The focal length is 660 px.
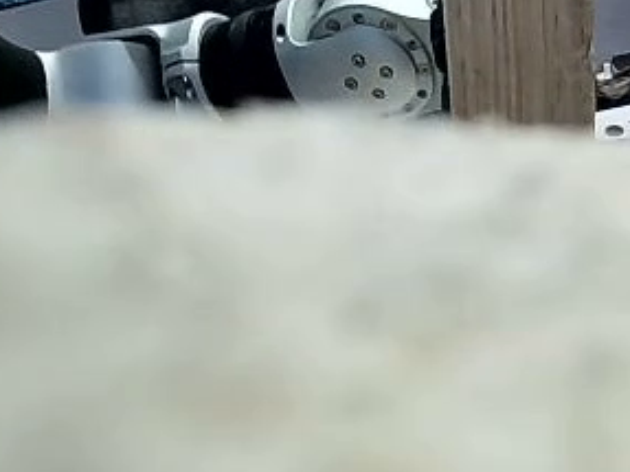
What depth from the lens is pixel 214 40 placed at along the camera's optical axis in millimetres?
352

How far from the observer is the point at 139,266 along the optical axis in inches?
4.58

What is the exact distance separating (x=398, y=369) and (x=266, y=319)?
0.073 feet

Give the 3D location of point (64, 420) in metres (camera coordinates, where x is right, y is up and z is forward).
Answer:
(-0.028, -0.021, 0.084)

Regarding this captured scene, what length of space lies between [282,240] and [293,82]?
0.700ft

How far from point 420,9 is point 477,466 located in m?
0.245

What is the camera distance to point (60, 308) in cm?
10.7

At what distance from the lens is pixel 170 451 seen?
0.253 feet

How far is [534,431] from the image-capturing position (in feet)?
0.234

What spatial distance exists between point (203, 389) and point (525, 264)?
5.3 centimetres

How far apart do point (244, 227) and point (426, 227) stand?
1.24 inches

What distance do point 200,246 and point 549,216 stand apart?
0.062 meters

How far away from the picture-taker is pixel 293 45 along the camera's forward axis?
0.308m

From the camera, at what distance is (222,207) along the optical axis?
132 mm

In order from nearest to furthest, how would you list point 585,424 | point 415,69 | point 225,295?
point 585,424
point 225,295
point 415,69

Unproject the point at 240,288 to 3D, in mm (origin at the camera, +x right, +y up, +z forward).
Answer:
(-11, -8, 106)

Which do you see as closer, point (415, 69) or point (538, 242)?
point (538, 242)

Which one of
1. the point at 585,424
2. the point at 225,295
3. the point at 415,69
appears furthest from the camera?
the point at 415,69

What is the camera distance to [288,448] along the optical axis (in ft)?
0.246

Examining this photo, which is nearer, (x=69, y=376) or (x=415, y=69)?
(x=69, y=376)

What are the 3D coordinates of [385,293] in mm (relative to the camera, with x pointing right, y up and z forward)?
(11, -9, 101)

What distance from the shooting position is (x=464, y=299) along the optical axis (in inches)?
3.83
